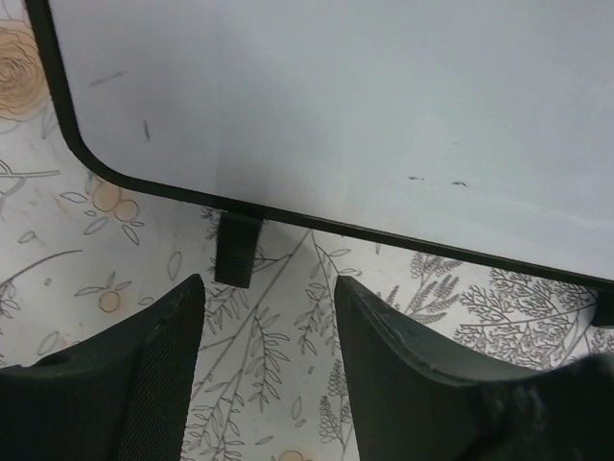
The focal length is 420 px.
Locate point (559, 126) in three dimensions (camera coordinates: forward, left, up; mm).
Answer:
(107, -62, 26)

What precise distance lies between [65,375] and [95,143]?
0.087 meters

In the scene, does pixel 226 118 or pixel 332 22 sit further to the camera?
pixel 226 118

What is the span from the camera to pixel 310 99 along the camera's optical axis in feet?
0.350

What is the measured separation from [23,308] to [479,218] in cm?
17.0

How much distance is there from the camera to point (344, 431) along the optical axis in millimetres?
168

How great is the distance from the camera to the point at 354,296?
0.120 metres

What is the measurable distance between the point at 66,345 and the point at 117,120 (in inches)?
3.75

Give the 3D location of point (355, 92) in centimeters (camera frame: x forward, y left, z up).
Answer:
(10.4, -1.2, 3.4)

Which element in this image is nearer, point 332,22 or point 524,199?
point 332,22

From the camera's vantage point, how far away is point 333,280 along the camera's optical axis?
171mm

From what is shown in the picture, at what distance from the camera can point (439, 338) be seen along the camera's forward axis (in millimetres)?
92

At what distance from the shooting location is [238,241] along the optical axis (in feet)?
0.453

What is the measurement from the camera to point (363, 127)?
0.366 ft

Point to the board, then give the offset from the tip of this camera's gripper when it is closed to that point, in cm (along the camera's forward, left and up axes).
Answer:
[362,97], offset (-4.3, -2.7, 5.3)

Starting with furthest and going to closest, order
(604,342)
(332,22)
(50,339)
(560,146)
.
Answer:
(604,342), (50,339), (560,146), (332,22)

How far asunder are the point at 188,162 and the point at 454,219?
0.086 m

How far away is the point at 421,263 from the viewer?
177mm
